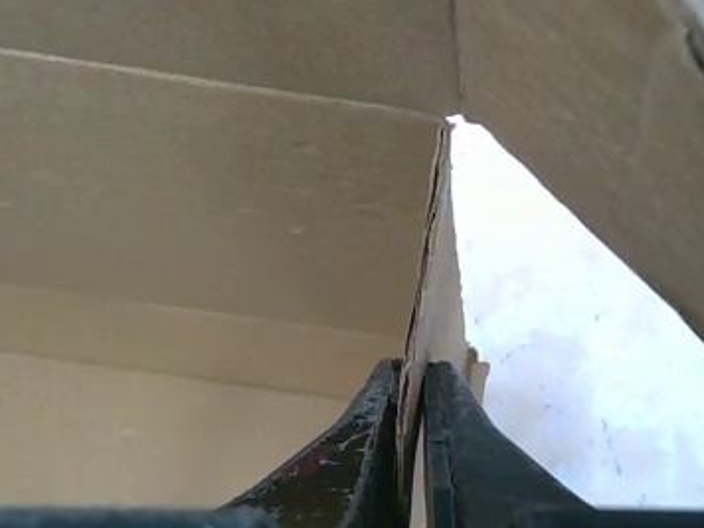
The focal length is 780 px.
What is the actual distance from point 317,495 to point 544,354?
0.26 m

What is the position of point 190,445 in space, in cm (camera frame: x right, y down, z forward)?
(-6.6, 7.5, 32.5)

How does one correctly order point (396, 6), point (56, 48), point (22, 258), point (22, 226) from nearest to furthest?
point (396, 6) → point (56, 48) → point (22, 226) → point (22, 258)

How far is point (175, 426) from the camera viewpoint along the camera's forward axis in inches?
12.95

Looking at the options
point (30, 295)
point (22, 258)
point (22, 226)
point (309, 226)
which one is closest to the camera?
point (309, 226)

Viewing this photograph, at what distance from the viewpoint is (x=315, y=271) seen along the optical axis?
0.731 ft

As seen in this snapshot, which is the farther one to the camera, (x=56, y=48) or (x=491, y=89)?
(x=56, y=48)

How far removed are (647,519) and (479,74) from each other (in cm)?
10.4

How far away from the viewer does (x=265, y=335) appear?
0.28 meters

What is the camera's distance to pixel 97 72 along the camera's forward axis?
162mm

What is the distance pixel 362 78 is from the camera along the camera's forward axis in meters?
0.14

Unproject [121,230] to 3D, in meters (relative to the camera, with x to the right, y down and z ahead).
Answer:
(-0.065, -0.009, 0.228)

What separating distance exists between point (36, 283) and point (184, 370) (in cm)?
7.5

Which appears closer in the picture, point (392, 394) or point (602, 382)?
point (392, 394)

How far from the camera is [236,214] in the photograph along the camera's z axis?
20.4cm

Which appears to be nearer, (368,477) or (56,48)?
(368,477)

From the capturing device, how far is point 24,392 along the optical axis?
34.4 cm

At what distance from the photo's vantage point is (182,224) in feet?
0.71

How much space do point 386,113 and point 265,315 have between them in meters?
0.12

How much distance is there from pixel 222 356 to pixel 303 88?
0.575 ft

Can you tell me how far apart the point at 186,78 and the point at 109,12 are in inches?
0.73

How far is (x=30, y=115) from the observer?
0.18 metres

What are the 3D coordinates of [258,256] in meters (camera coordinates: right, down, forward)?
(-0.026, -0.002, 0.223)
